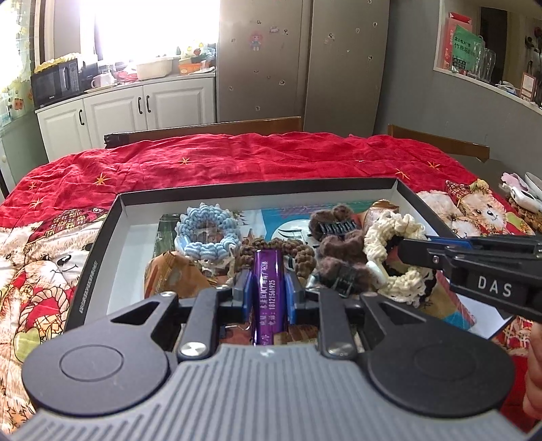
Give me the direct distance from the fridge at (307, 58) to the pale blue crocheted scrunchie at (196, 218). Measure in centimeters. 120.3
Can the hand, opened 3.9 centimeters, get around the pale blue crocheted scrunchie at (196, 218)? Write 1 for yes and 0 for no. 0
